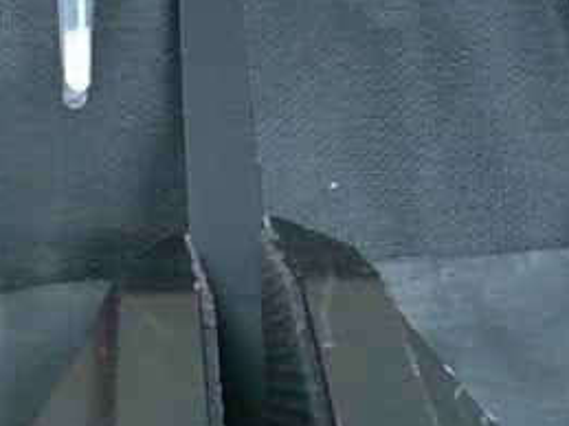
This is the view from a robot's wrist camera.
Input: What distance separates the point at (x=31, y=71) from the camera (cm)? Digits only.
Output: 11.3
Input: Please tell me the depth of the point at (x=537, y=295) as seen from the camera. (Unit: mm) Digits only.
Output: 127
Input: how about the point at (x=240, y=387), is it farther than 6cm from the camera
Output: Yep
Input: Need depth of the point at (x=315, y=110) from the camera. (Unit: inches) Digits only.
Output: 4.9
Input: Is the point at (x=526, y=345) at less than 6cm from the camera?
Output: Nope
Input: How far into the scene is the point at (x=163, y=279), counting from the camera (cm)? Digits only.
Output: 8.2
